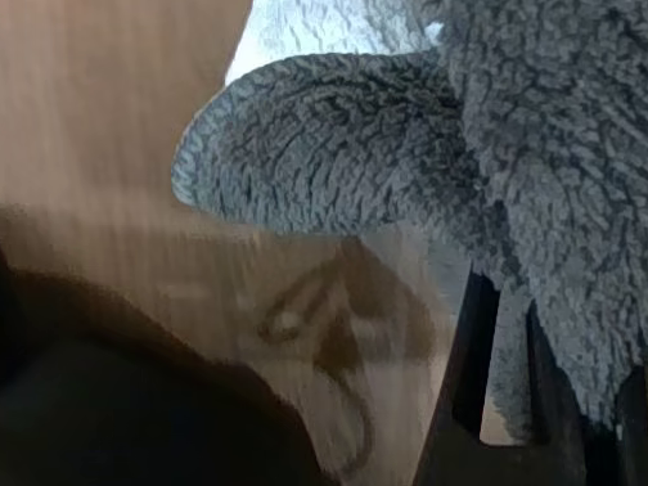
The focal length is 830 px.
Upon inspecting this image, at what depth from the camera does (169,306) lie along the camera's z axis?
55.3 centimetres

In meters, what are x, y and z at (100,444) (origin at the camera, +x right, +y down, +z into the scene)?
(-0.114, 0.104, 0.467)

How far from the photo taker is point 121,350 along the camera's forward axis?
581 millimetres

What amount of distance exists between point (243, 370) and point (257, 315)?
51 millimetres

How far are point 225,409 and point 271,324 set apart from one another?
0.07 m

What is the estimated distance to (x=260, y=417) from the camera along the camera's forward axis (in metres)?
0.58

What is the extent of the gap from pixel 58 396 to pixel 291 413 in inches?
6.28

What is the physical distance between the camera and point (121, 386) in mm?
521

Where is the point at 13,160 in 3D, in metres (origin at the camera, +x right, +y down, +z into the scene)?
(-0.173, -0.048, 0.510)

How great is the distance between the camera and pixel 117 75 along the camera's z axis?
0.47 m

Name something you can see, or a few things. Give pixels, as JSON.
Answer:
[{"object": "grey cloth", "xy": [629, 48]}]

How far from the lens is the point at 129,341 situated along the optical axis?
576mm

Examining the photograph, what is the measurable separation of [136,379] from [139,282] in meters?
0.06

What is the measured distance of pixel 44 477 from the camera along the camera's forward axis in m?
0.38

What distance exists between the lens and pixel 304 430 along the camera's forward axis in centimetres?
59.3
